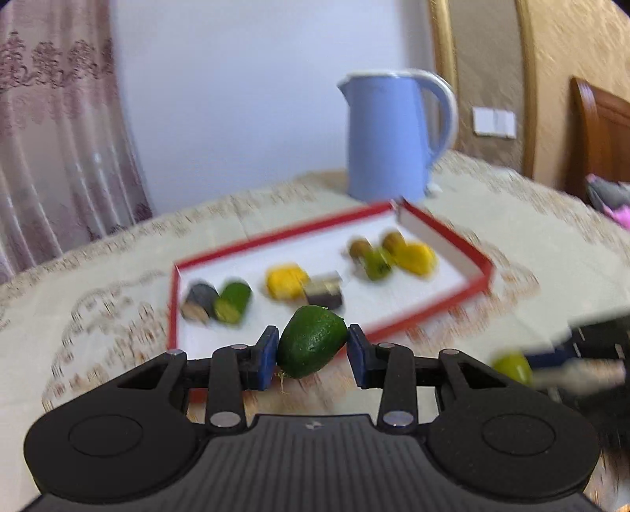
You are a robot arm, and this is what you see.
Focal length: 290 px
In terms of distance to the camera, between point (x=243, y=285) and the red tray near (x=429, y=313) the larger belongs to point (x=243, y=285).
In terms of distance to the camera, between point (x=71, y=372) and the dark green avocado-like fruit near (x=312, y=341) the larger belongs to point (x=71, y=372).
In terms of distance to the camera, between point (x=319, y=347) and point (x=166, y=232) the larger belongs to point (x=166, y=232).
